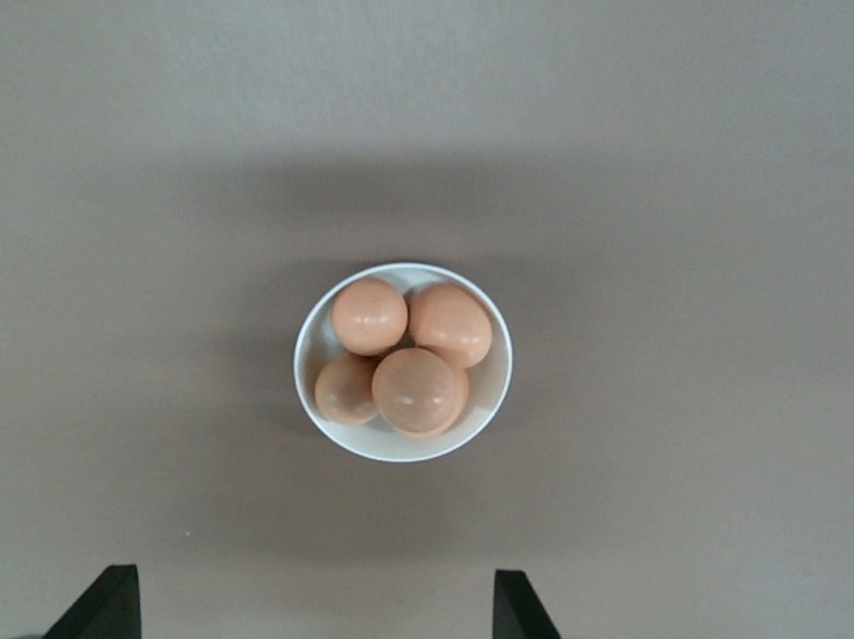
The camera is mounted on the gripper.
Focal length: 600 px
Prompt: Held up at the same distance, which would hide a smaller area of the wall behind it, the bowl located at (374, 439) or the egg located at (369, 314)?
Response: the egg

Prompt: Which would take less wrapping paper to cover completely, the bowl located at (374, 439) or the egg located at (369, 314)?
Response: the egg

